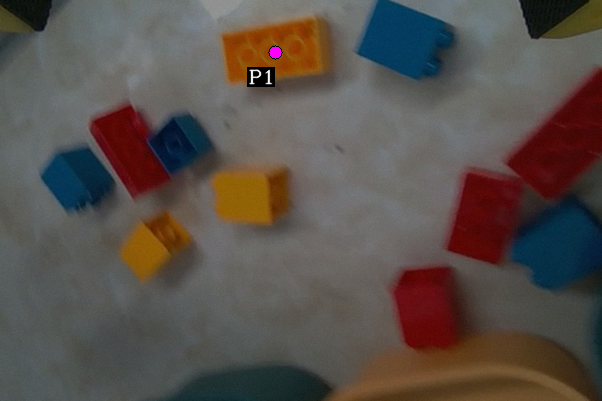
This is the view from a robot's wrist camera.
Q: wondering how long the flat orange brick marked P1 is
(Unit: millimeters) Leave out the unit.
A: 68
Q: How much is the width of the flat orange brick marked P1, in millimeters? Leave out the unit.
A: 35
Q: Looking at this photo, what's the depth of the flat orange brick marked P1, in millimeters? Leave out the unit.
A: 308
